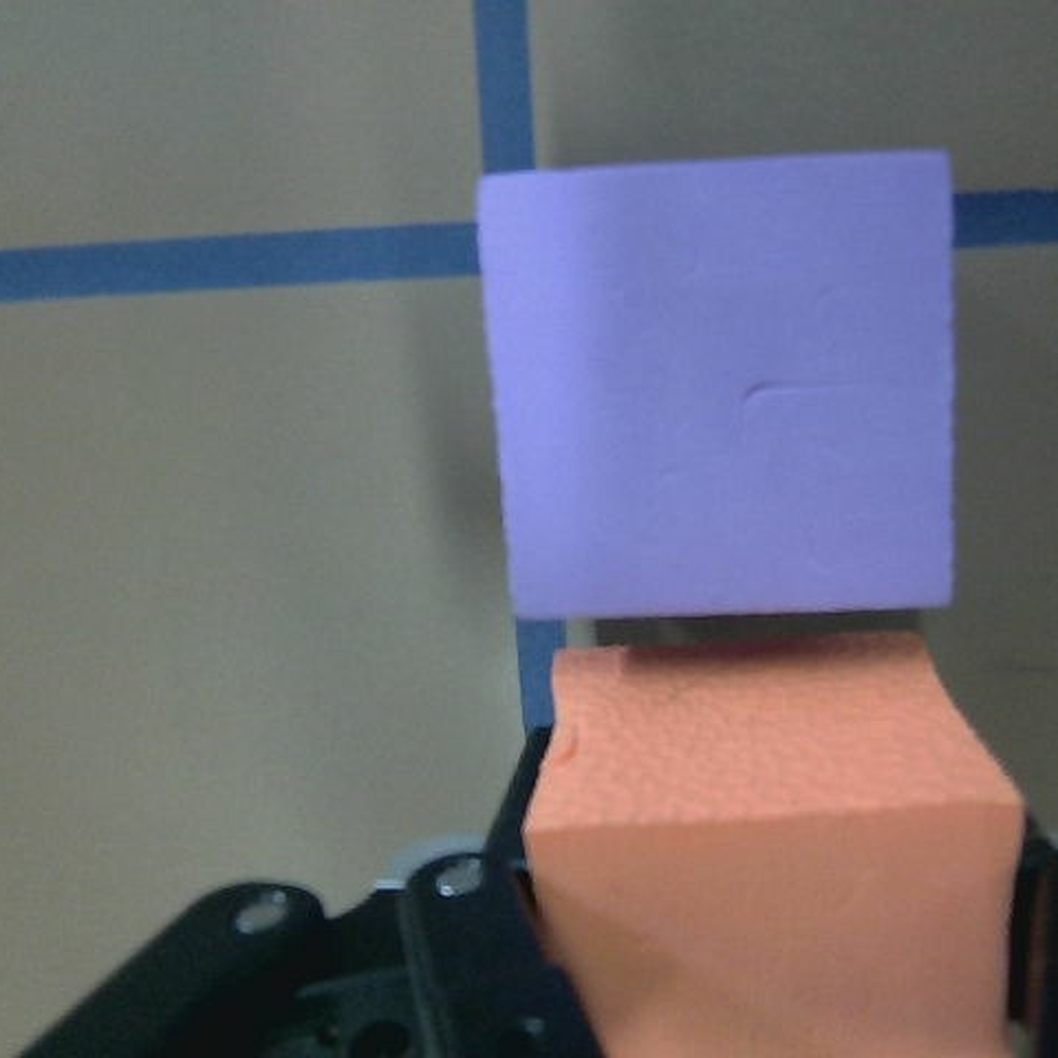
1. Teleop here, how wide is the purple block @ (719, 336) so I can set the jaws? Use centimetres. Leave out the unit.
6.0
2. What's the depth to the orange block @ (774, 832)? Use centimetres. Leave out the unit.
11.5
